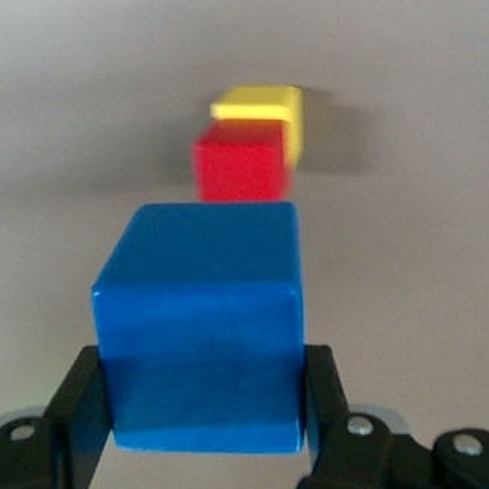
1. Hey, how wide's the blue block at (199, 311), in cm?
About 4.8 cm
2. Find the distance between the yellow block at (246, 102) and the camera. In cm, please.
About 39.7 cm
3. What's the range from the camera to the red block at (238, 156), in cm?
About 35.5 cm
